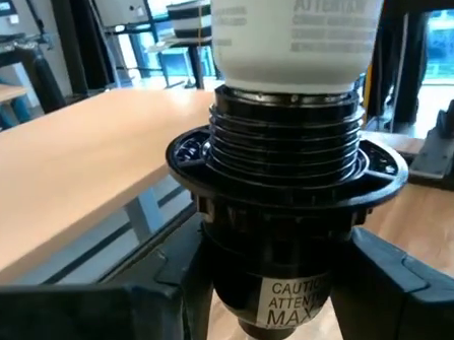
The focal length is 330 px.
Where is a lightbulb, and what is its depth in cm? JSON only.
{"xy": [296, 29], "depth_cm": 6.4}
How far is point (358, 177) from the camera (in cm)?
8.0
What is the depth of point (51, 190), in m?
0.625
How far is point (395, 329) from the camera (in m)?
0.065
